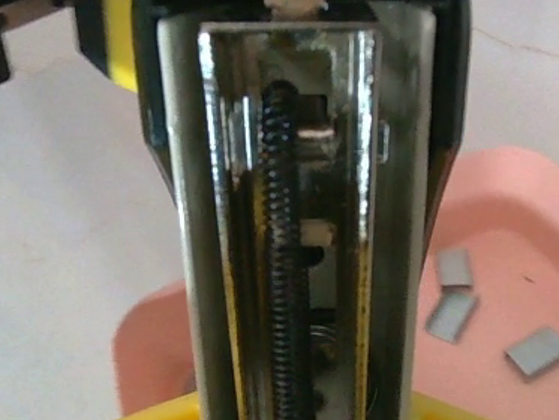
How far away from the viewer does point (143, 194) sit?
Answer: 33 cm.
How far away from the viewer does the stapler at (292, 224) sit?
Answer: 5 cm.
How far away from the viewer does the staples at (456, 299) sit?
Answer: 24 cm.
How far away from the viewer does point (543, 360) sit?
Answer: 21 cm.
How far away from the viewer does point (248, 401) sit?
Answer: 6 cm.
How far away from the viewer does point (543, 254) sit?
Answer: 24 cm.
